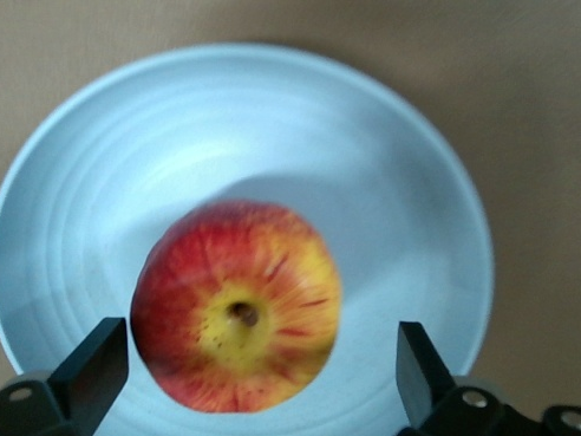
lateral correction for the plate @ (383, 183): Right.
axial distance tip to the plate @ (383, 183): 2.6cm.
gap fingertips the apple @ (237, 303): 3.2cm.
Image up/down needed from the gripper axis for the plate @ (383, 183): Up.
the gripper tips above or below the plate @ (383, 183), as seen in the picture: Below.
